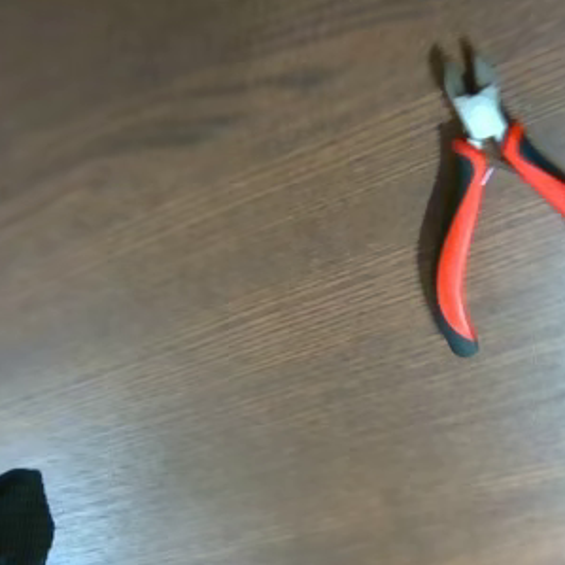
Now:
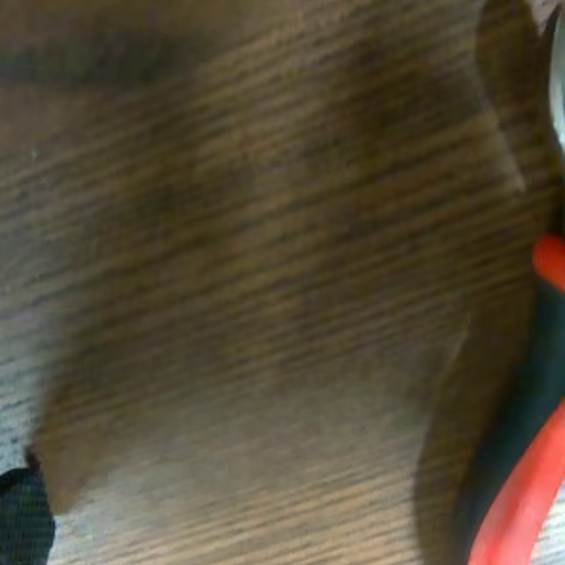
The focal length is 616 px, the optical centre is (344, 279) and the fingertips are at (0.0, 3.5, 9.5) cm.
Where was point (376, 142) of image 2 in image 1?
[395, 103]
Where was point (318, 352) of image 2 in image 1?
[375, 187]
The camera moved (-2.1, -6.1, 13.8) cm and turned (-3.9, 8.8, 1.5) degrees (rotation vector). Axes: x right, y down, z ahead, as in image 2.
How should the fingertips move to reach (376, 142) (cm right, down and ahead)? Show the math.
Same point in image 1: (395, 103)
Lens distortion: too large to triangulate
Depth: about 7.8 cm
Right of the camera = (x - centre x) * depth / focal length = (376 - 344) * 7.8 / 616 = 0.4 cm
Down from the camera = (y - centre y) * depth / focal length = (142 - 279) * 7.8 / 616 = -1.7 cm
From the fingertips = (right, down, depth) - fingertips = (0.4, -1.7, 7.8) - (0.0, 3.5, 9.5) = (0.4, -5.2, -1.7) cm
Between the fingers? no
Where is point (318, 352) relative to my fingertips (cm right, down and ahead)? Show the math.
Same point in image 1: (375, 187)
Lens distortion: small
With the camera's turn undone = (375, 187) rotated by (3.9, -8.8, -1.5) degrees = (277, 143)
Shift in y = 143 - 352 = -209 px
Pixels from centre = 143 - 279 = -136 px
Depth = (focal length * move down - pixels from centre * move ahead) / shift = (616 * (-6.1) - (-136) * 13.8) / (-209) = (-3757.6 - (-1876.8)) / (-209) = -1880.8 / (-209) = 9.0 cm
Right of the camera = (x - centre x) * depth / focal length = (318 - 344) * 9.0 / 616 = -0.4 cm
Down from the camera = (y - centre y) * depth / focal length = (352 - 279) * 9.0 / 616 = 1.1 cm
From the fingertips = (right, down, depth) - fingertips = (-0.4, 1.1, 9.0) - (0.0, 3.5, 9.5) = (-0.4, -2.4, -0.5) cm
Between the fingers? no
